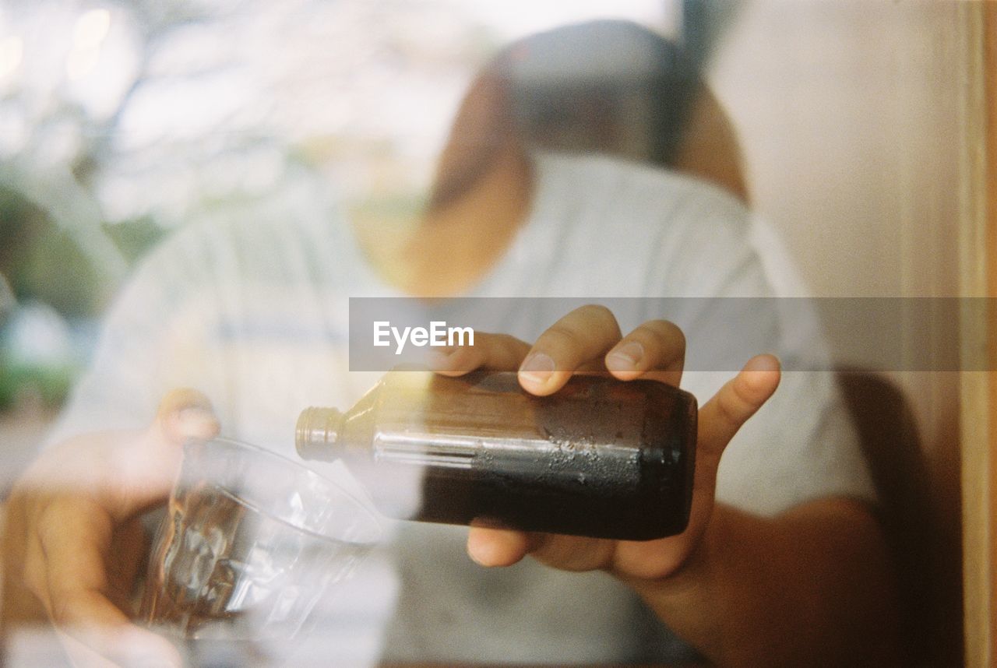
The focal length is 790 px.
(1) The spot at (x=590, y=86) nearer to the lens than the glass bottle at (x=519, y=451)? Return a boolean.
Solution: false
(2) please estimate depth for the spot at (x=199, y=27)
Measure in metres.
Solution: 0.48 m
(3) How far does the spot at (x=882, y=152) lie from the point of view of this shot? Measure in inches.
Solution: 19 in
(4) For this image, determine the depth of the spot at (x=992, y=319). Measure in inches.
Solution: 16 in
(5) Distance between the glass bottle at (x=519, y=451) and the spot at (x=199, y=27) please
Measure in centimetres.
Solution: 34 cm
